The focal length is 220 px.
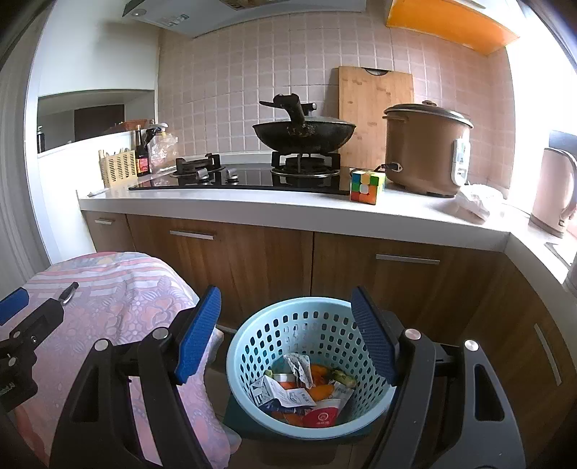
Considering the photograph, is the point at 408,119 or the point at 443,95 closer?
the point at 408,119

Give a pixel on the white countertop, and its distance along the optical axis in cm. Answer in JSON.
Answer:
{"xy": [288, 206], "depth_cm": 41.0}

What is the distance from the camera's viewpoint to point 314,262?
466 millimetres

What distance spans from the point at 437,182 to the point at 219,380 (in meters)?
0.882

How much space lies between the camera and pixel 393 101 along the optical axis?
2.285 ft

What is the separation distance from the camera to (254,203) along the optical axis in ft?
1.397

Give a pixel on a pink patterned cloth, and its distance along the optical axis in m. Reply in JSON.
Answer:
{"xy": [119, 325], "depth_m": 0.260}

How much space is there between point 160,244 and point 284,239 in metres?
0.388

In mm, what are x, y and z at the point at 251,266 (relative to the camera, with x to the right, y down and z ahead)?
(-85, 75, 516)

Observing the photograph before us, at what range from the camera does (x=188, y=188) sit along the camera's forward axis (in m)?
0.555

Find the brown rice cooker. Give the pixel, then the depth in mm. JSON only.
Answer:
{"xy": [425, 148], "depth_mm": 447}

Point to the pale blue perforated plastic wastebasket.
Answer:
(310, 364)

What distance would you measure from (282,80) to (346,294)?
2.903 feet

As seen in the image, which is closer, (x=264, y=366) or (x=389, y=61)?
(x=264, y=366)

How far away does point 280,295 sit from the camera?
1.749 ft

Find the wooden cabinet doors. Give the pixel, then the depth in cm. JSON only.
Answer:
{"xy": [267, 267], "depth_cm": 50.5}

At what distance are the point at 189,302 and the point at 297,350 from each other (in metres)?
0.257

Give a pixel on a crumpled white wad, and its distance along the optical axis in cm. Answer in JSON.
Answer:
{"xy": [476, 200], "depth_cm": 32.2}

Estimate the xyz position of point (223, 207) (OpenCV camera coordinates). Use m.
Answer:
(-0.135, -0.058, 0.448)

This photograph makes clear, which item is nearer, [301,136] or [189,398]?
[189,398]

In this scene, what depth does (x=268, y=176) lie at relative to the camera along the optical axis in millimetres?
607

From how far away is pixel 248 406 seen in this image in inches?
8.69

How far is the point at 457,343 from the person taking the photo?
44.8 centimetres
